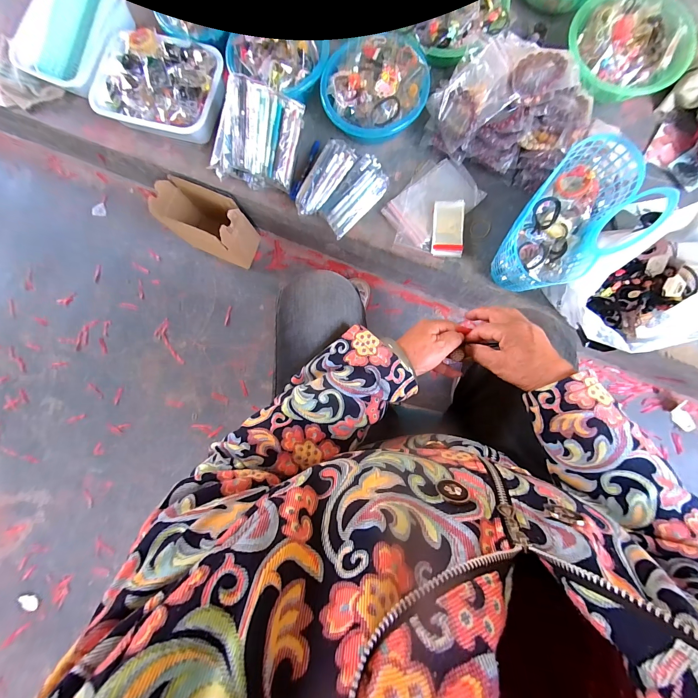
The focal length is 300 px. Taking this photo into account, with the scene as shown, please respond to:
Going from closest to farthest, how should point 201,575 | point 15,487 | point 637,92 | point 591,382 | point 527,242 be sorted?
1. point 201,575
2. point 591,382
3. point 527,242
4. point 637,92
5. point 15,487

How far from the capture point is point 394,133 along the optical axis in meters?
0.659

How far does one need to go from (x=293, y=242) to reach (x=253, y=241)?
0.373 ft

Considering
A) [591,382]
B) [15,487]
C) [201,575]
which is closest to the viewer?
[201,575]

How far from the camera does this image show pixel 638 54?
0.618m

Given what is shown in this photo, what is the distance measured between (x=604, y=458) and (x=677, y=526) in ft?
0.213

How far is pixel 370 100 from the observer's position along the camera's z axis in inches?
24.83

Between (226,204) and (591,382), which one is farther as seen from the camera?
(226,204)

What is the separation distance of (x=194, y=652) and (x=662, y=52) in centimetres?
114.3

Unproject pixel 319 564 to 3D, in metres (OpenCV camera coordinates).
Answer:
(-0.018, 0.131, 0.183)

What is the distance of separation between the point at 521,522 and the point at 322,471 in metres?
0.147

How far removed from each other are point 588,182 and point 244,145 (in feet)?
2.156

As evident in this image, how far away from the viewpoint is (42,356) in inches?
35.30

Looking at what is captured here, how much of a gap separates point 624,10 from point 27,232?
1622mm

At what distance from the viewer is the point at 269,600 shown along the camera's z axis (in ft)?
0.497

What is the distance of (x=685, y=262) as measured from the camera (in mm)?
580

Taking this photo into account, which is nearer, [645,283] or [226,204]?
[645,283]

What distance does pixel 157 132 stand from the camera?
695mm

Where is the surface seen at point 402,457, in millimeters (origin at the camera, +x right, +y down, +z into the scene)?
(46, 93, 258)

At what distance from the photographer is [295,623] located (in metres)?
0.156

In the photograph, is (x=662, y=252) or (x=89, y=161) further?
(x=89, y=161)

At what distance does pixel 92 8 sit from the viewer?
73.4cm

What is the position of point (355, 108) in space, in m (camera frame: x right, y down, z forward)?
(0.014, -0.497, 0.621)
